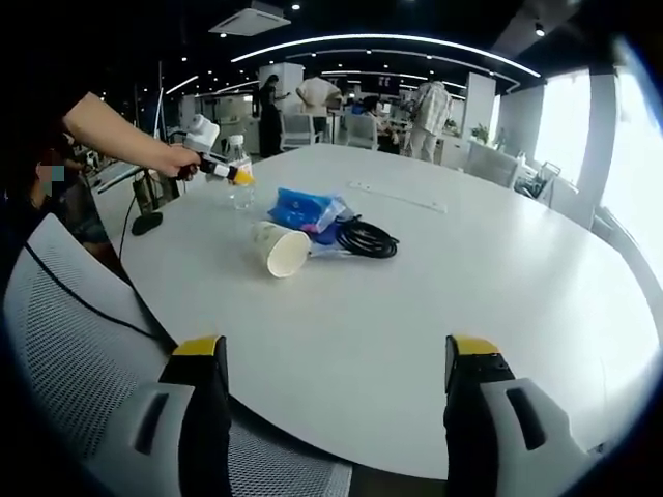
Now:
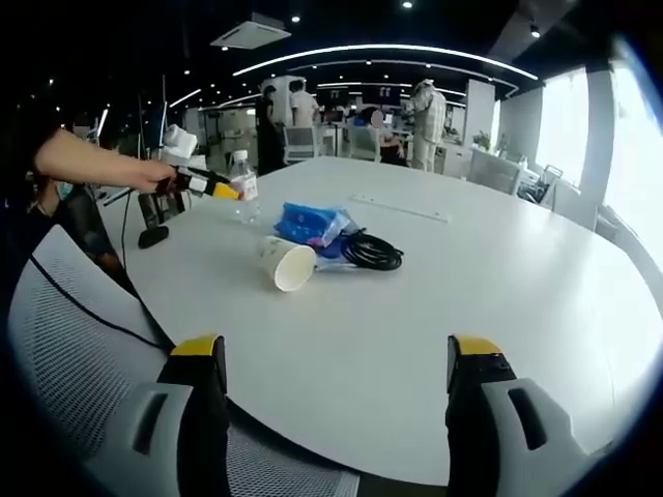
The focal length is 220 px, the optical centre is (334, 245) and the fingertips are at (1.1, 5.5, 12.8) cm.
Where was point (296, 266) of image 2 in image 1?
[290, 252]
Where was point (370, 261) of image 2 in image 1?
[365, 248]
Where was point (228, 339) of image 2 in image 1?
[228, 337]
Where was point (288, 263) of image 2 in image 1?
[282, 249]
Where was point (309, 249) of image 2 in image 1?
[303, 234]
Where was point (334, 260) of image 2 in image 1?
[328, 246]
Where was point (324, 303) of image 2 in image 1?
[319, 291]
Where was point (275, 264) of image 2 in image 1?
[268, 250]
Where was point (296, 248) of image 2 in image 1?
[290, 233]
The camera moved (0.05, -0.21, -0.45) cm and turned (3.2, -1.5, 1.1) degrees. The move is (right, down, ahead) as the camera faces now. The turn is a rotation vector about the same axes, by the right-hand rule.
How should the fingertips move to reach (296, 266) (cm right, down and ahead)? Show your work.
Same point in image 1: (290, 252)
Lens distortion: small
Without the rotation = (290, 252) rotated by (-3.2, 1.5, -1.1) degrees = (296, 265)
Disparity in y = 265 - 266 = -1 px, too small to triangulate
Estimated depth: about 31.8 cm
Right of the camera = (x - centre x) * depth / focal length = (296 - 334) * 31.8 / 220 = -5.5 cm
Down from the camera = (y - centre y) * depth / focal length = (266 - 245) * 31.8 / 220 = 3.0 cm
From the fingertips = (right, down, depth) - fingertips = (-5.5, 3.0, 31.8) - (1.1, 5.5, 12.8) = (-6.6, -2.5, 19.0) cm
Between the fingers? no
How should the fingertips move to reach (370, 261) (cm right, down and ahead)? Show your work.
Same point in image 1: (365, 248)
Lens distortion: small
Without the rotation = (365, 248) rotated by (-3.2, 1.5, -1.1) degrees = (371, 260)
Disparity in x = 371 - 370 = 1 px, too small to triangulate
Estimated depth: about 35.6 cm
Right of the camera = (x - centre x) * depth / focal length = (370 - 334) * 35.6 / 220 = 5.8 cm
Down from the camera = (y - centre y) * depth / focal length = (261 - 245) * 35.6 / 220 = 2.6 cm
From the fingertips = (right, down, depth) - fingertips = (5.8, 2.6, 35.6) - (1.1, 5.5, 12.8) = (4.7, -2.9, 22.8) cm
Between the fingers? no
